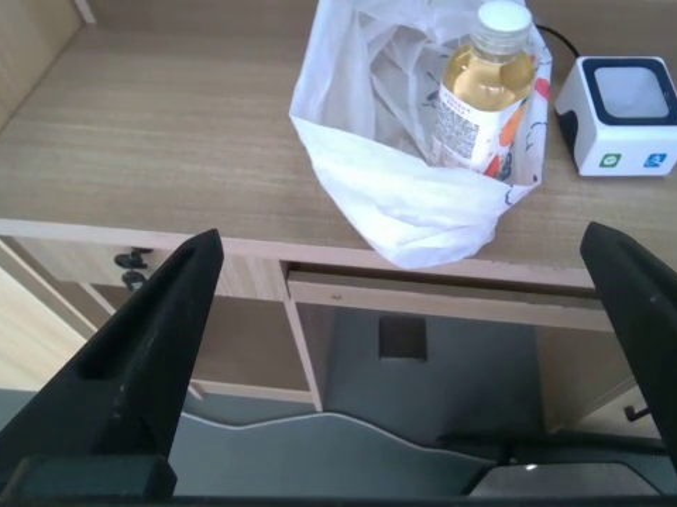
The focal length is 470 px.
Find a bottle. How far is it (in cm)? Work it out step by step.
Pixel: (490, 71)
Endpoints: (443, 75), (526, 96)
Span in the image = sqrt((526 - 443)^2 + (96 - 75)^2) = 86 px
True span: about 6.5 cm
Depth = focal length * true span / span in the image = 470 * 6.5 / 86 = 35.5 cm
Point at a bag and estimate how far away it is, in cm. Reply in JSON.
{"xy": [423, 210], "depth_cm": 37.9}
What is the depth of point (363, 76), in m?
0.498
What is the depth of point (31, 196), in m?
0.449
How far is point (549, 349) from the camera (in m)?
1.056
